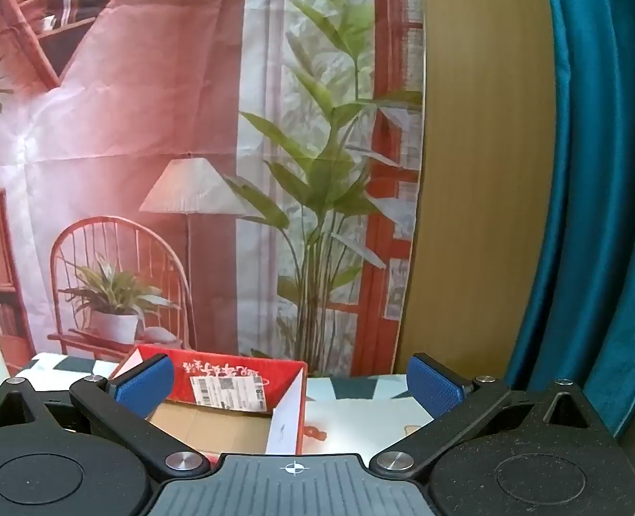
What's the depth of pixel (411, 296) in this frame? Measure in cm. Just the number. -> 84.8
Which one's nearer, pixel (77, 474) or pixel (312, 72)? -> pixel (77, 474)
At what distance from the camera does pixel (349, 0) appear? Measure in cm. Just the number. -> 63.7
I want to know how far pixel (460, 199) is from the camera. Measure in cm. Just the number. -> 73.4
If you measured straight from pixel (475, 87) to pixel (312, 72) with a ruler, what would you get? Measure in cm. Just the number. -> 34.8
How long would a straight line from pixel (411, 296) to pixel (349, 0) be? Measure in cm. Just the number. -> 70.1
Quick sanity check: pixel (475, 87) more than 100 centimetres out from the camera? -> nope
